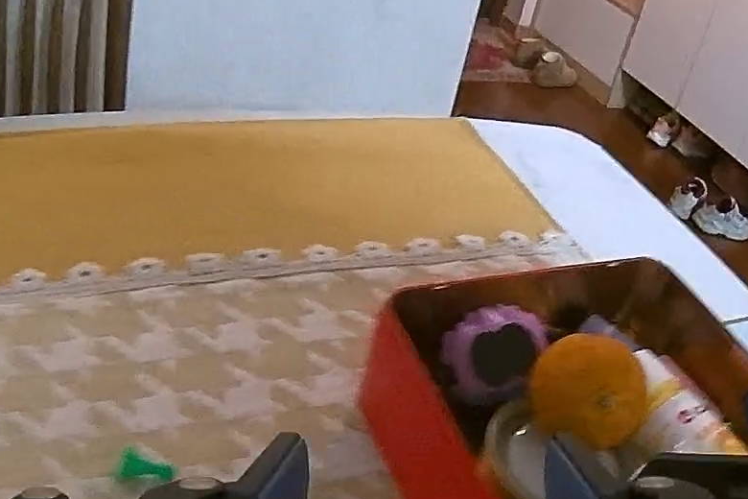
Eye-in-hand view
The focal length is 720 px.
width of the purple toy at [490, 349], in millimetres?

Around 48 mm.

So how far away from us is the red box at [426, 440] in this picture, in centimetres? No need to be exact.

Around 29 cm.

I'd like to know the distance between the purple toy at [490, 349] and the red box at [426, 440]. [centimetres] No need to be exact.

Around 6 cm.

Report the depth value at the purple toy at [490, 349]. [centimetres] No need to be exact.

Around 33 cm.

